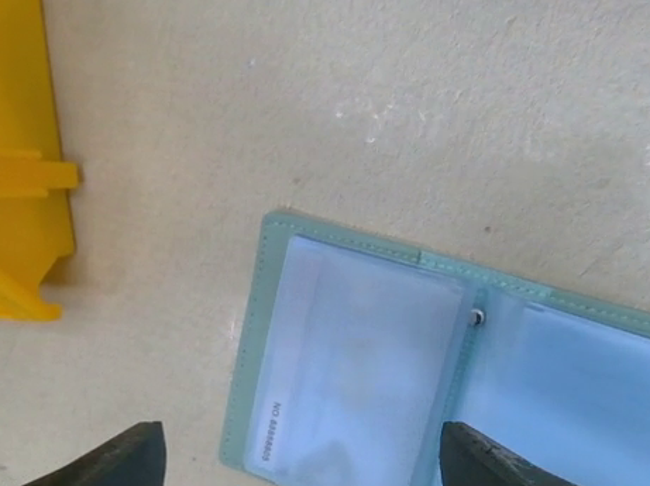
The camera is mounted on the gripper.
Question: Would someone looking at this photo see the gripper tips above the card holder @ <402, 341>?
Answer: no

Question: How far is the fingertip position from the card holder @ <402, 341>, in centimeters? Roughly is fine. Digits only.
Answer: 7

